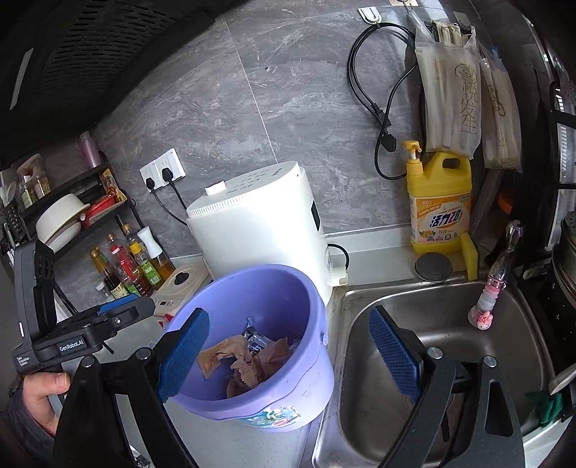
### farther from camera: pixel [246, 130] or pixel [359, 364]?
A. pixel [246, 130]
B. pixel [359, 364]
A

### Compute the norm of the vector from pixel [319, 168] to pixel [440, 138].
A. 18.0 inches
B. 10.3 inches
B

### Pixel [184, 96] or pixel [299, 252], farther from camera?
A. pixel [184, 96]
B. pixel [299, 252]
A

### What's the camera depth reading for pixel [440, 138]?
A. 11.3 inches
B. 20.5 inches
A

